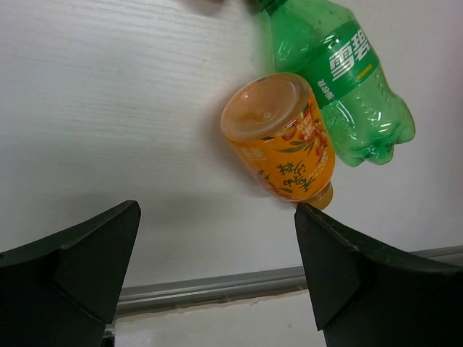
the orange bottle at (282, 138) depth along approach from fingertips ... 4.1 centimetres
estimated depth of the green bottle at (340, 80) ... 18.9 centimetres
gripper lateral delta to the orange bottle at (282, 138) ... Right 3.8 centimetres
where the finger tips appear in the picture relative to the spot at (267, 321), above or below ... Above
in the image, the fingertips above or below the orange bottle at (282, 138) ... Below
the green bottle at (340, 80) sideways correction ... Right 8.1 centimetres
